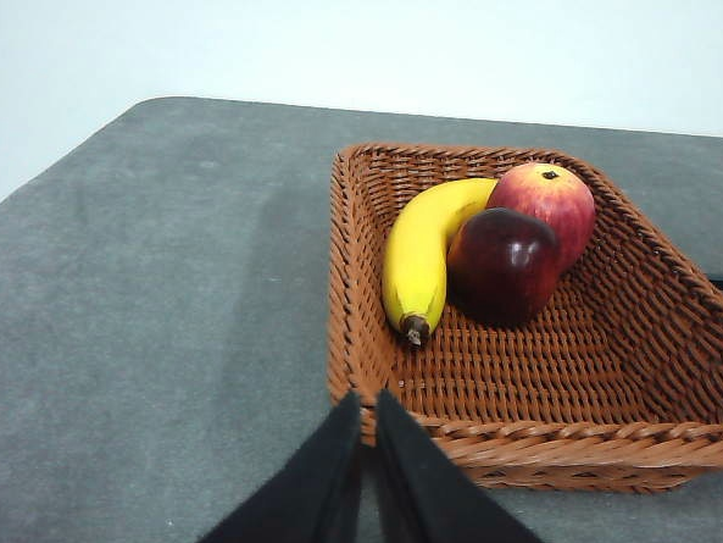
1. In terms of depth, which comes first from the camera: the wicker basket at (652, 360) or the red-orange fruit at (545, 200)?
wicker basket
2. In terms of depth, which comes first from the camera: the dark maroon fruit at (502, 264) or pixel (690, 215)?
dark maroon fruit at (502, 264)
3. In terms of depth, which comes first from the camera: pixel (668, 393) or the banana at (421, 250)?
pixel (668, 393)
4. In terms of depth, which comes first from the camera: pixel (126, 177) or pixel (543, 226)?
pixel (543, 226)
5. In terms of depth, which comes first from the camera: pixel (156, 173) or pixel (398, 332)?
pixel (398, 332)
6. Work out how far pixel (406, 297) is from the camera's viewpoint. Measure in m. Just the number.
0.289
